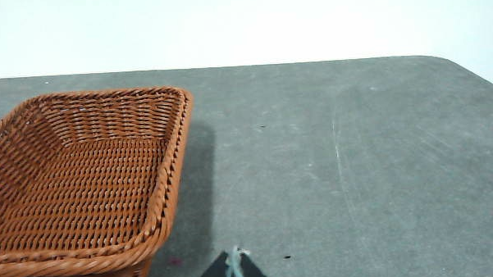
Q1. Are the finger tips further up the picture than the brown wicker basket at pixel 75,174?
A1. No.

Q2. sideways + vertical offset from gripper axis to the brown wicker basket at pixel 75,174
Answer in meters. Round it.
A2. Left 0.17 m, then down 0.05 m.

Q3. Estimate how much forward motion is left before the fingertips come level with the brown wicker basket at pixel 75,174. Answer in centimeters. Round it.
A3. About 25 cm.

